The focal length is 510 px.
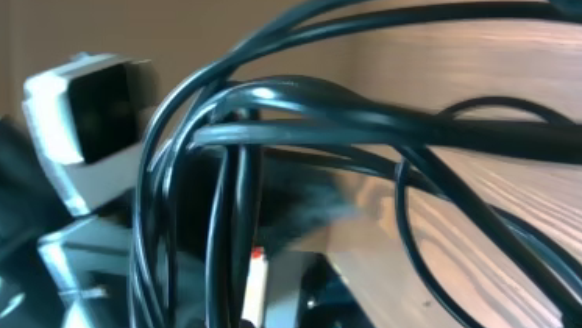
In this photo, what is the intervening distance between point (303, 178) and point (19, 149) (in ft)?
0.53

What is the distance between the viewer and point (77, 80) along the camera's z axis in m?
0.20

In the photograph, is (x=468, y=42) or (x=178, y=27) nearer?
(x=468, y=42)

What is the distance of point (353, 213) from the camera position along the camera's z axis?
0.88 meters

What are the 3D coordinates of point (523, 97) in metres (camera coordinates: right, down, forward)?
(0.208, -0.061, 0.490)

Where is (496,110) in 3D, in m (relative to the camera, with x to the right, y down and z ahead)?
(0.199, -0.053, 0.527)

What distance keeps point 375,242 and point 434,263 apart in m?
0.17

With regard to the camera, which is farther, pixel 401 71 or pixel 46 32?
pixel 46 32

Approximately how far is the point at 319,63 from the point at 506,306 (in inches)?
21.28

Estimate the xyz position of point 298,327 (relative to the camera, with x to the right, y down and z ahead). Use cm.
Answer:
(2.8, 76.2, 240.2)

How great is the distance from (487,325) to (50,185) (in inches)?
17.11

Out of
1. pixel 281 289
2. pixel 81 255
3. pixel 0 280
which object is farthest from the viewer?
pixel 281 289

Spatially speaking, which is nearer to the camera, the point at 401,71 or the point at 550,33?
the point at 550,33

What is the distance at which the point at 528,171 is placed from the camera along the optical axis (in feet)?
1.58

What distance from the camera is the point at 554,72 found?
1.490ft

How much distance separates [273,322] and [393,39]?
1995mm

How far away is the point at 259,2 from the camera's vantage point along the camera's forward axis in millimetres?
865

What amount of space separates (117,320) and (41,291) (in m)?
0.12

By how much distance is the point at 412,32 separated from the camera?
0.70 m

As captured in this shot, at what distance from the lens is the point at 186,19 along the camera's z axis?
33.62 inches

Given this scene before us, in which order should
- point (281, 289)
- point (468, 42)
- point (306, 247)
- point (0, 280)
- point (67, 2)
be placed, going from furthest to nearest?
point (281, 289), point (306, 247), point (67, 2), point (468, 42), point (0, 280)

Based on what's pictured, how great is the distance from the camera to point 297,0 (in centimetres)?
87.5

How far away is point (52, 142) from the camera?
21.9 cm
